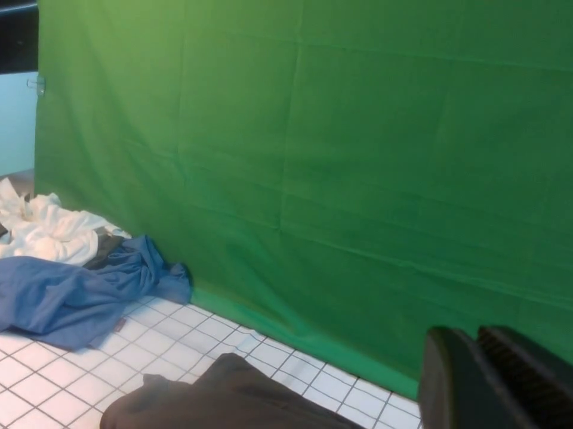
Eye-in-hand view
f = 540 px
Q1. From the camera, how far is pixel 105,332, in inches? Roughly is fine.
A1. 29 in.

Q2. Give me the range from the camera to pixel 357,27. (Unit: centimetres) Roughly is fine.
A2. 66 cm.

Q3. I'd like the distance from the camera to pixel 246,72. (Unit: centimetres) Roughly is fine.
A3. 75 cm.

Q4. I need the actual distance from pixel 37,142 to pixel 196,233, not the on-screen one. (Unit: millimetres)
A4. 369 mm.

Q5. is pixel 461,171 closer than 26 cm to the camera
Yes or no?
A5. No.

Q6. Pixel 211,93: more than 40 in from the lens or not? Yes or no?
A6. No.

